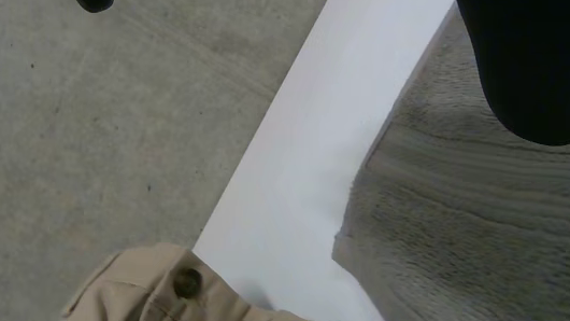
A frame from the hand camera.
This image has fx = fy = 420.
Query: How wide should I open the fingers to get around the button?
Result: Roughly 19 millimetres.
